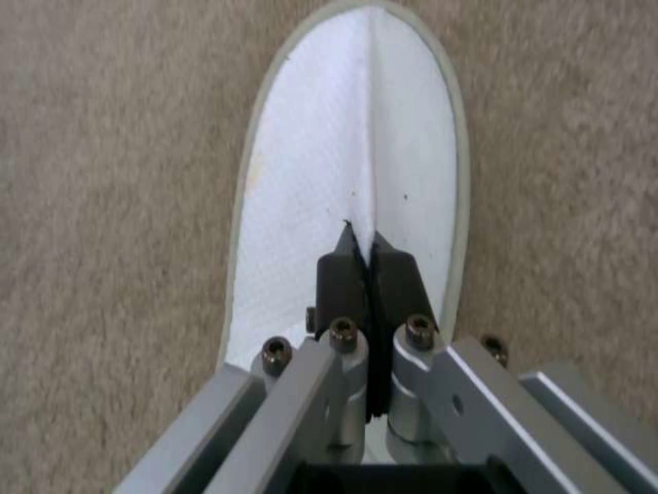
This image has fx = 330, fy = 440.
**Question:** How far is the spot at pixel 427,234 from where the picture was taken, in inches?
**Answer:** 5.9 inches.

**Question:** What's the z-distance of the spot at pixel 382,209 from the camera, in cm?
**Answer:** 14.8 centimeters.

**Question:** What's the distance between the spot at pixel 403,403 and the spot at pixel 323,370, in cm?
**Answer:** 3.0 centimeters.

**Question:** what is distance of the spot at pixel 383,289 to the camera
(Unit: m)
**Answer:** 0.110 meters.

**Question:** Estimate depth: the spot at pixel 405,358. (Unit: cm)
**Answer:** 9.0 centimeters.

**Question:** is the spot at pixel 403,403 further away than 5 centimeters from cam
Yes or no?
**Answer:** Yes.

